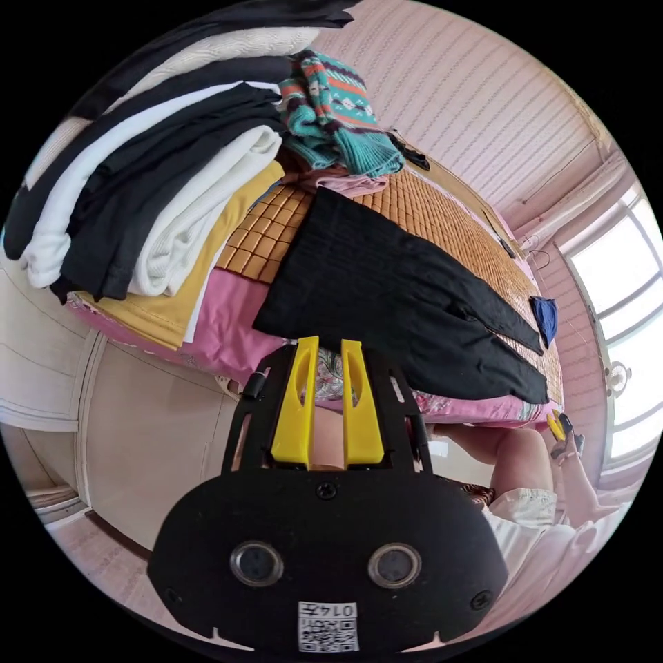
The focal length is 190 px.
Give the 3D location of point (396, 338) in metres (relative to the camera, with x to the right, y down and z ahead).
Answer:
(0.096, -0.001, 0.290)

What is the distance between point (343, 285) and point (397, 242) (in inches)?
7.63

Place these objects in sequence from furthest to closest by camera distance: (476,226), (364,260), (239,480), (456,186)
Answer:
(456,186), (476,226), (364,260), (239,480)

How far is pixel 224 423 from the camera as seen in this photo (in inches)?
24.11

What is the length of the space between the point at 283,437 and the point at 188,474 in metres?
0.83

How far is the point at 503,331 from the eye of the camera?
45.8 cm

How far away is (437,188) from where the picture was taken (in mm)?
751

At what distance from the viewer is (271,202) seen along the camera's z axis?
315mm

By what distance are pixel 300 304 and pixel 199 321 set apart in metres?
0.14

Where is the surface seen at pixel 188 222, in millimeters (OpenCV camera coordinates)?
(-118, -95, 115)

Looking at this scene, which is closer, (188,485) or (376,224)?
(376,224)

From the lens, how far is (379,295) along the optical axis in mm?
306

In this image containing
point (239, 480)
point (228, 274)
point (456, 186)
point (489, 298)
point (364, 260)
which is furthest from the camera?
point (456, 186)

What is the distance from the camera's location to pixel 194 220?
0.395 feet

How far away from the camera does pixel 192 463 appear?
517 mm

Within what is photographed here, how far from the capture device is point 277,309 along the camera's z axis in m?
0.24

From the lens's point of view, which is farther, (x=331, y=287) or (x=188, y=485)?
(x=188, y=485)

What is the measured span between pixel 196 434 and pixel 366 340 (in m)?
0.71

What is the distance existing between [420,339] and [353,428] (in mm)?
276

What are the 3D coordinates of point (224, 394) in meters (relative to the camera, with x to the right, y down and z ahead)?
(-0.406, 0.207, 0.642)

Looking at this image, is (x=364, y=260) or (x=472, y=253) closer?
(x=364, y=260)

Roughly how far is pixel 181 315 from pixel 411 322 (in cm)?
32.7

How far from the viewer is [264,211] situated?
303 millimetres
